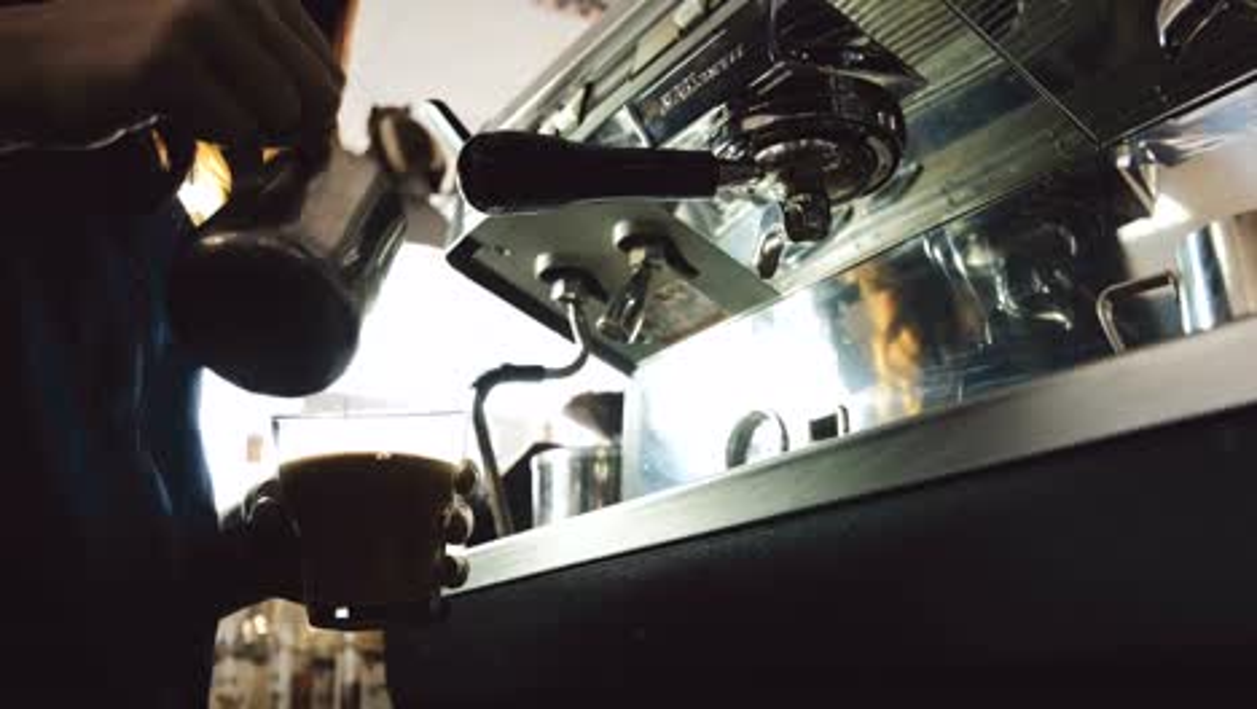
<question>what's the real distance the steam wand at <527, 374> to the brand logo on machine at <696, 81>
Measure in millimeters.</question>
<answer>297</answer>
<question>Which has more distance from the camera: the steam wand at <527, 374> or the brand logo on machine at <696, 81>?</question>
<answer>steam wand</answer>
